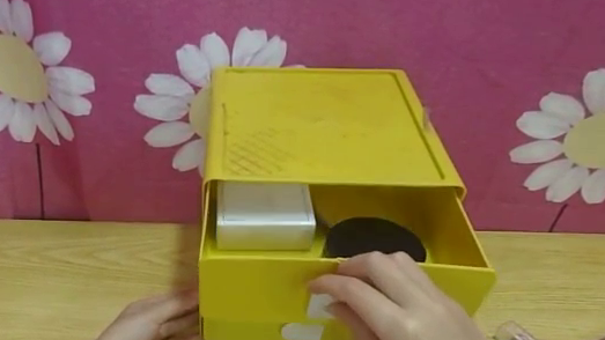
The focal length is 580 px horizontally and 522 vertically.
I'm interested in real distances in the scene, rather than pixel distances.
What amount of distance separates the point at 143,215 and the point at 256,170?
314 mm

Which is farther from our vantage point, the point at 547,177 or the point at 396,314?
the point at 547,177

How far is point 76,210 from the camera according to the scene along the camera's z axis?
67.7 centimetres

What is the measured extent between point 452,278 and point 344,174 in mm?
121

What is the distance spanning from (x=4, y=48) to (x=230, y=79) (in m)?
0.239

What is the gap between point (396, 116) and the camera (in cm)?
52.7

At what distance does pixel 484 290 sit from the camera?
0.382m

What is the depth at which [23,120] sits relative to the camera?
0.616 m

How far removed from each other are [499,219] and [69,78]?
0.532 m

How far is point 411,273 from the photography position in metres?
0.339

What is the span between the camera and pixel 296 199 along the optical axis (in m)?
0.466

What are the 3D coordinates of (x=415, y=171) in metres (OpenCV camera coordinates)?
(0.082, 0.002, 0.465)

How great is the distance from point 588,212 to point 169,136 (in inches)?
19.52

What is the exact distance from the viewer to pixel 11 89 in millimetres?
594

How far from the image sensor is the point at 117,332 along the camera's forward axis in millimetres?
450

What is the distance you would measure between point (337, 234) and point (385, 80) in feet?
0.541

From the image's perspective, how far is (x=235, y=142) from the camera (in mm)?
472

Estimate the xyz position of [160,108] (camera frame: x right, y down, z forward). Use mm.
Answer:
(-146, -72, 596)

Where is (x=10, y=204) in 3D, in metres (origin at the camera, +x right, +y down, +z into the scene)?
(-0.359, 0.043, 0.668)
